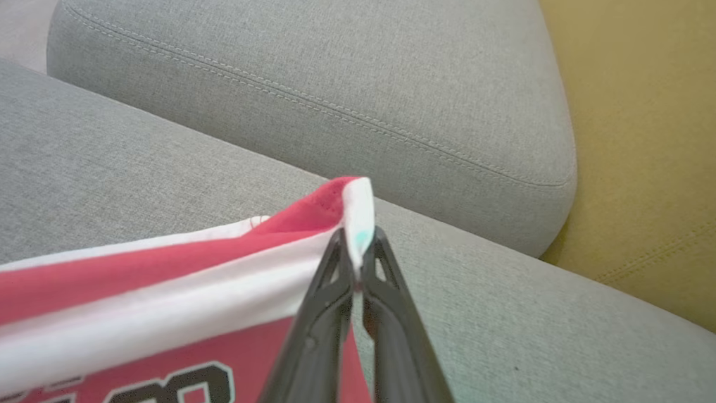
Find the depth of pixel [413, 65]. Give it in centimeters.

33.5cm

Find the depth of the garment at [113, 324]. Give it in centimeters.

12.6cm

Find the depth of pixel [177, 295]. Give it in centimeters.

13.6cm

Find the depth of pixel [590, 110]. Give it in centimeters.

42.1cm

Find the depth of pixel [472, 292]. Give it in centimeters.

18.7cm

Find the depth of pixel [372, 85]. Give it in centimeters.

31.5cm

